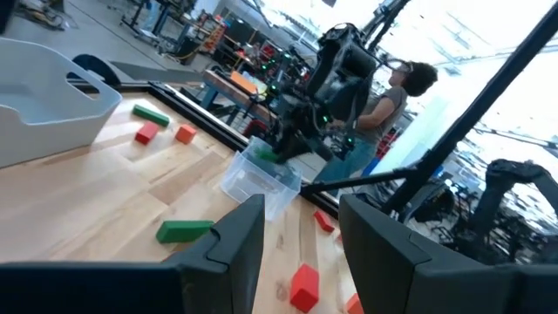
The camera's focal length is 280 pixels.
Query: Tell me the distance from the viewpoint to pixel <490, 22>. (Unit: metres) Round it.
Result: Roughly 3.64 metres from the viewpoint.
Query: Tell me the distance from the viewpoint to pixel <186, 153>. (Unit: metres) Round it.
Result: Roughly 0.58 metres from the viewpoint.
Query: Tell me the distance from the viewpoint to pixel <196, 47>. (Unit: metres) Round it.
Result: Roughly 4.91 metres from the viewpoint.
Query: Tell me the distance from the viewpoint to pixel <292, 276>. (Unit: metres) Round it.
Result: Roughly 0.43 metres from the viewpoint.
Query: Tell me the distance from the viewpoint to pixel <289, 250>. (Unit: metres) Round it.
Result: Roughly 0.49 metres from the viewpoint.
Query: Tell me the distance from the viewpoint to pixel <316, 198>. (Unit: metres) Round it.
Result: Roughly 0.78 metres from the viewpoint.
